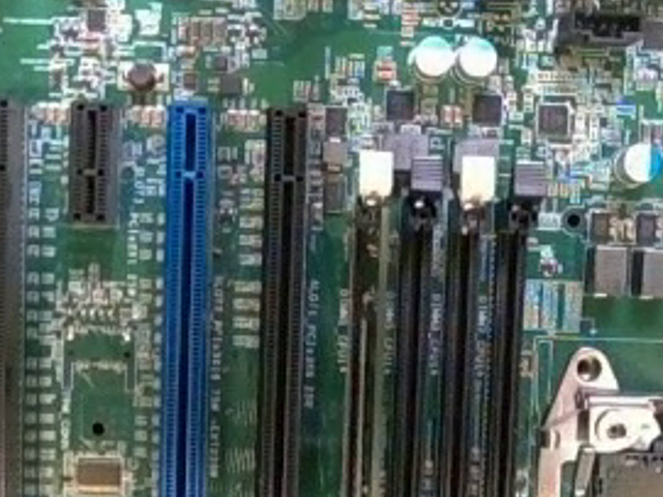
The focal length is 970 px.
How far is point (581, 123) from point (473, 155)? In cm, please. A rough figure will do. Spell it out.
Three centimetres

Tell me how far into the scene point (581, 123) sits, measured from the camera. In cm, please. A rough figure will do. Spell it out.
Twenty-one centimetres

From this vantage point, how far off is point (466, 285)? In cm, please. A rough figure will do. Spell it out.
Twenty-one centimetres

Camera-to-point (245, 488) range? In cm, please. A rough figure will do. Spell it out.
Twenty-one centimetres

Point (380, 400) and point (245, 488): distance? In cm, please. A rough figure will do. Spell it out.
Four centimetres

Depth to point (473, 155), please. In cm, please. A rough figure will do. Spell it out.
Twenty centimetres

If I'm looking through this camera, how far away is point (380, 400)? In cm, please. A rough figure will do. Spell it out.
Twenty-one centimetres

